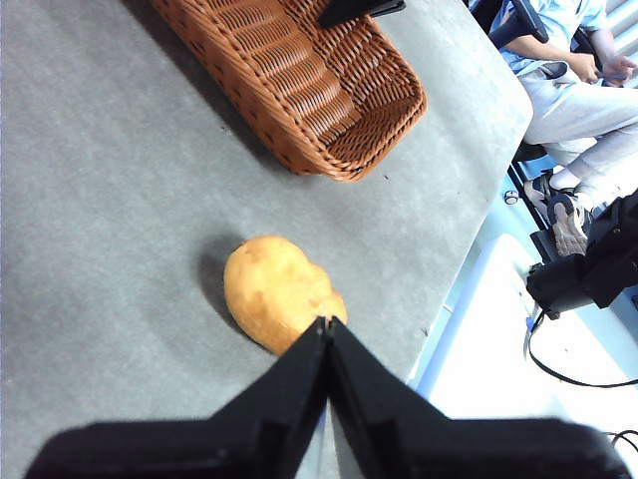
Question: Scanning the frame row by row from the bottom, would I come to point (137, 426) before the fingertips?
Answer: yes

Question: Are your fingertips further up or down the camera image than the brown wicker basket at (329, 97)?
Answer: down

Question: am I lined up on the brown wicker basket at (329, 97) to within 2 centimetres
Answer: no

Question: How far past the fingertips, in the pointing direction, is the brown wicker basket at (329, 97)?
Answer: approximately 352 millimetres

